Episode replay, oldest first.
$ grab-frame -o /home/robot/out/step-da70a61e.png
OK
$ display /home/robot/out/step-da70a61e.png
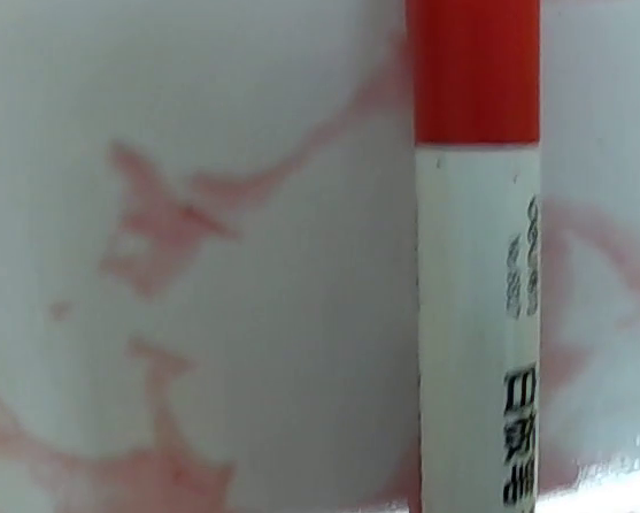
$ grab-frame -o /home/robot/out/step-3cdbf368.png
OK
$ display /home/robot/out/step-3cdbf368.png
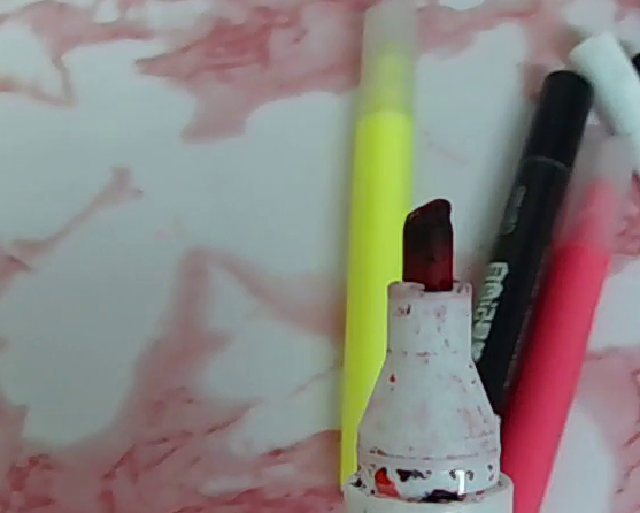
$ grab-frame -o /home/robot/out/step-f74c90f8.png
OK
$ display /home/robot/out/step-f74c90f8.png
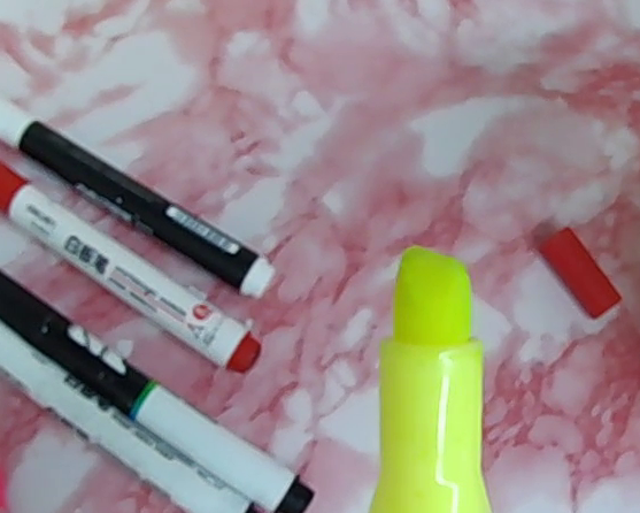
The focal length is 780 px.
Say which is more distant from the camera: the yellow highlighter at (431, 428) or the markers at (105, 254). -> The markers
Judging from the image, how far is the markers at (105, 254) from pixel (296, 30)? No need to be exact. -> About 140 millimetres
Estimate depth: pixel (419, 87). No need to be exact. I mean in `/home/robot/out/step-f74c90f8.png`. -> About 340 millimetres
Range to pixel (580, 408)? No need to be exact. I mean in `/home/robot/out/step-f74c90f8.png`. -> About 292 millimetres
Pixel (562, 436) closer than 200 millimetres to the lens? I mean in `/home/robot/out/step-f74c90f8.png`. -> No
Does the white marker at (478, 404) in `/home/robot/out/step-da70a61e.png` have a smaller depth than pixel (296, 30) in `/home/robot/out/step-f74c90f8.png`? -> Yes
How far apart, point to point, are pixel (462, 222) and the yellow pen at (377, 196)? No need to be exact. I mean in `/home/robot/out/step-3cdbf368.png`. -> About 28 millimetres
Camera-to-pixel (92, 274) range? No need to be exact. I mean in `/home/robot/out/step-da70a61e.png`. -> About 105 millimetres
